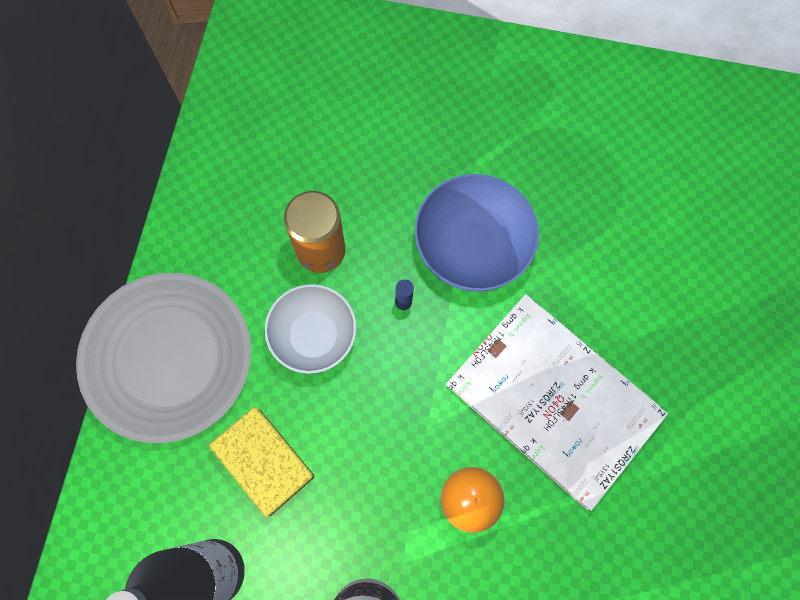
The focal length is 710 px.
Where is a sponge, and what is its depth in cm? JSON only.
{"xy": [261, 461], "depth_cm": 84.9}
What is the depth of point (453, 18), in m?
1.053
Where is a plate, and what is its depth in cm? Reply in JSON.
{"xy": [163, 358], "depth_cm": 90.6}
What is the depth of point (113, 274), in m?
1.373
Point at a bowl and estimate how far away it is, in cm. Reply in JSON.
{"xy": [476, 232], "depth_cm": 95.9}
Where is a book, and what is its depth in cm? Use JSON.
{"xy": [557, 401], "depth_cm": 88.8}
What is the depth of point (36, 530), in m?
1.263
